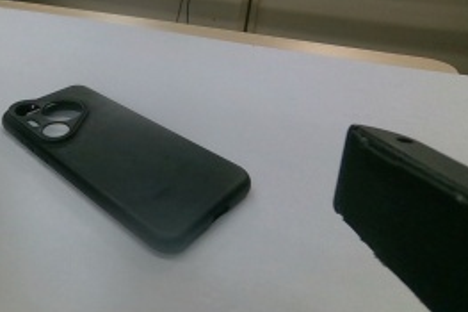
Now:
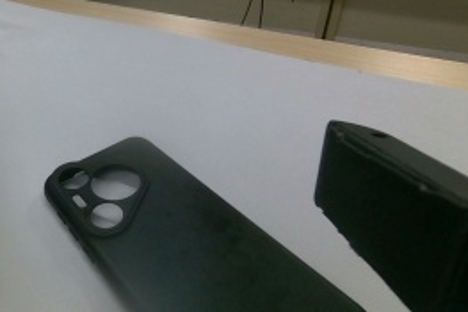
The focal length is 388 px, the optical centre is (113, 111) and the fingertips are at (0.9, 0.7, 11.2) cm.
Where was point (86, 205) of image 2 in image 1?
[38, 125]
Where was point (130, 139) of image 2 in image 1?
[73, 87]
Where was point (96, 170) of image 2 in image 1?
[46, 105]
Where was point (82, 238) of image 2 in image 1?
[37, 147]
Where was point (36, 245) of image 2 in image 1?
out of view
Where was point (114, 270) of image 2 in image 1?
[65, 163]
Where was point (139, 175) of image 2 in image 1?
[82, 106]
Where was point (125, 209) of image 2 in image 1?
[71, 125]
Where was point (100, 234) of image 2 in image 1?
[51, 140]
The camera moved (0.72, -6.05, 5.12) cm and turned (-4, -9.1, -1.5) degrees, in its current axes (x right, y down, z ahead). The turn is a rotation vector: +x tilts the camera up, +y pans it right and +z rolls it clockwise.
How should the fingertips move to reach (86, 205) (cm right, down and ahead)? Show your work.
Same point in image 1: (38, 125)
Lens distortion: small
Without the rotation = (38, 125) rotated by (4, 9.1, 1.5) degrees = (101, 97)
Shift in y = 97 - 205 = -108 px
Pixels from centre = 97 - 111 = -14 px
Depth = (focal length · move down - pixels from centre · move ahead) / shift = (388 · (-6.05) - (-14) · 5.12) / (-108) = (-2347.4 - (-71.68)) / (-108) = -2275.72 / (-108) = 21.1 cm
Right of the camera = (x - centre x) · depth / focal length = (86 - 113) · 21.1 / 388 = -1.5 cm
Down from the camera = (y - centre y) · depth / focal length = (205 - 111) · 21.1 / 388 = 5.1 cm
From the fingertips = (right, down, depth) - fingertips = (-1.5, 5.1, 21.1) - (0.9, 0.7, 11.2) = (-2.4, 4.4, 9.9) cm
Between the fingers? no
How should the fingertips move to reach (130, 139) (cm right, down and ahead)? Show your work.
Same point in image 1: (73, 87)
Lens distortion: small
Without the rotation = (73, 87) rotated by (4, 9.1, 1.5) degrees = (136, 59)
Shift in y = 59 - 139 = -80 px
Pixels from centre = 59 - 111 = -52 px
Depth = (focal length · move down - pixels from centre · move ahead) / shift = (388 · (-6.05) - (-52) · 5.12) / (-80) = (-2347.4 - (-266.24)) / (-80) = -2081.16 / (-80) = 26.0 cm
Right of the camera = (x - centre x) · depth / focal length = (130 - 113) · 26.0 / 388 = 1.1 cm
Down from the camera = (y - centre y) · depth / focal length = (139 - 111) · 26.0 / 388 = 1.9 cm
From the fingertips = (right, down, depth) - fingertips = (1.1, 1.9, 26.0) - (0.9, 0.7, 11.2) = (0.2, 1.2, 14.8) cm
Between the fingers? no
